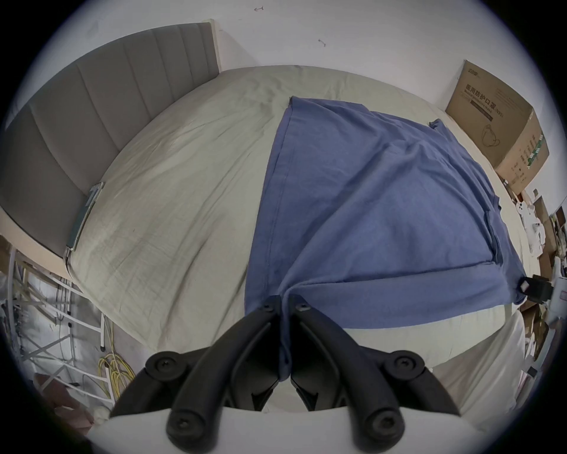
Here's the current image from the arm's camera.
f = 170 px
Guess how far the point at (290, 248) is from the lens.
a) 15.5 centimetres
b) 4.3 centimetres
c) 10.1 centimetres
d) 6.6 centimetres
a)
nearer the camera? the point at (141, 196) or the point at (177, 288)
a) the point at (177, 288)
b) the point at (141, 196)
a)
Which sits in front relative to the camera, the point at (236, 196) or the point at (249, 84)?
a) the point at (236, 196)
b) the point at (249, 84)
a)
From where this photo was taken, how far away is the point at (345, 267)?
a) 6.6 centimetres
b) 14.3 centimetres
b)
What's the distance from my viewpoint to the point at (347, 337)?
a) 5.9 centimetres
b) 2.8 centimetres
a)
